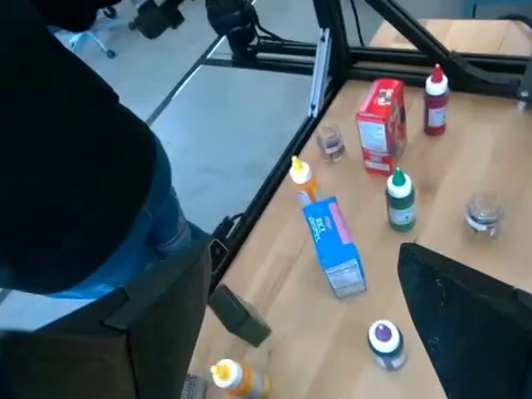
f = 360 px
From which side should air be blown at the purple-capped bottle at (385, 339) to move it toward the photo's middle, right or left?
Answer:
right
Would the green cap at (400, 178) survive a crop that discards the left half of the image?
Answer:
yes
Which side of the photo is the green cap at (400, 178) on, left or right?
Answer:
right
